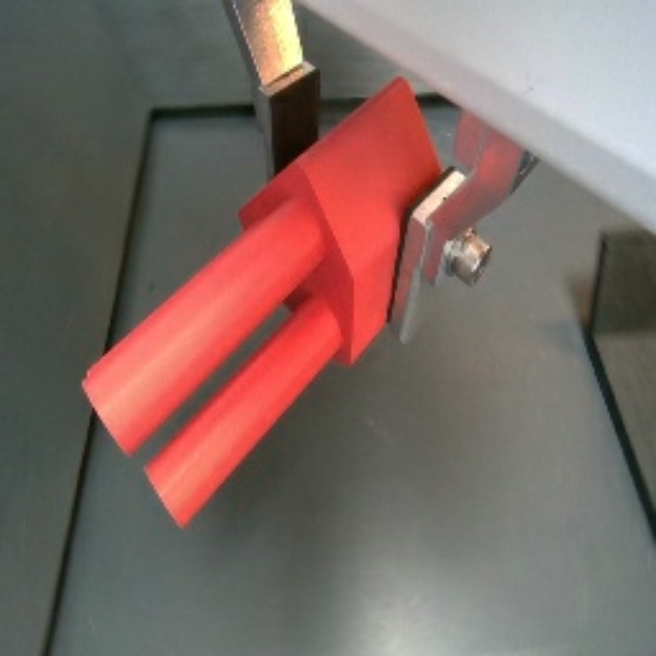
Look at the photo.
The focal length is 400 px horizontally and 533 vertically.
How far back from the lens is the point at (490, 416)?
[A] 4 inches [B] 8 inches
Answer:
B
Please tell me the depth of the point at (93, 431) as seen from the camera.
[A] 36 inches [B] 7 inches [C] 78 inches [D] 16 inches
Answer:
B
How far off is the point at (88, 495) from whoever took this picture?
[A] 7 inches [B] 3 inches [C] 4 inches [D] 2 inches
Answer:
A
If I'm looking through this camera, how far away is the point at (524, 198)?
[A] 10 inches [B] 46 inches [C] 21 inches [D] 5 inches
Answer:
A
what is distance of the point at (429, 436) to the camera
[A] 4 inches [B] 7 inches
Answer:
B
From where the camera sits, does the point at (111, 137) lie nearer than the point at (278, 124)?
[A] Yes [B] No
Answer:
B
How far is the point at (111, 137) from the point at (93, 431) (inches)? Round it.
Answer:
5 inches.
